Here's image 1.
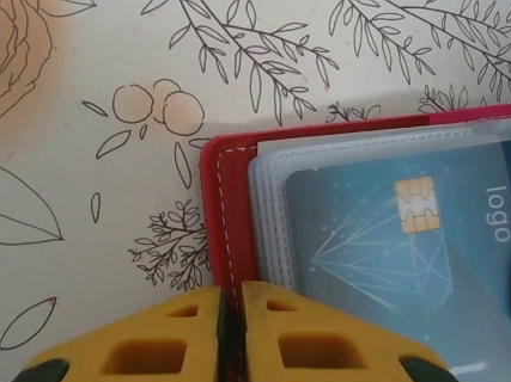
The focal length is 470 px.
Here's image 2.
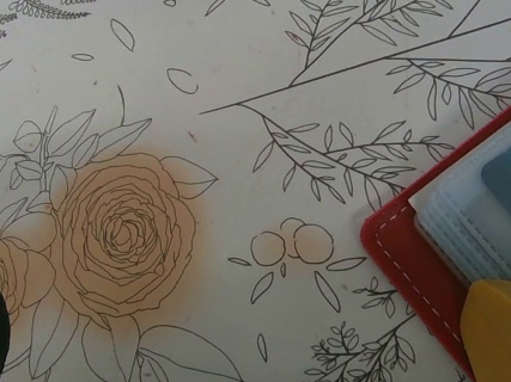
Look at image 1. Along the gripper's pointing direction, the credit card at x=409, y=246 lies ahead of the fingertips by 0.8 centimeters.
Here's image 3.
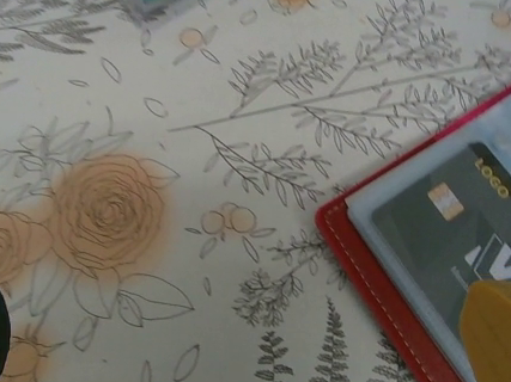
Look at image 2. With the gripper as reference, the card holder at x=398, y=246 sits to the right.
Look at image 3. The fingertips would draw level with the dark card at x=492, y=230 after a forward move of 6.1 centimeters.
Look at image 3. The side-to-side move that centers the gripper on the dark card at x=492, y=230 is 8.9 centimeters to the right.
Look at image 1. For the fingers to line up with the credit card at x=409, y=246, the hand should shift 3.6 centimeters to the right.
